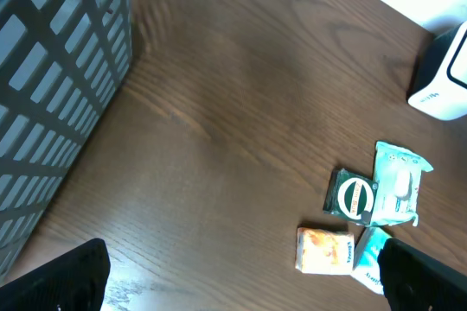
1. What's the along-axis gap between the gripper tips and the packet at (399, 165) (centimeters)? Tell me briefly.
About 29.1 cm.
2. Please say if the packet at (399, 165) is on the left or right of the tool. Tell me briefly.
Hmm, right.
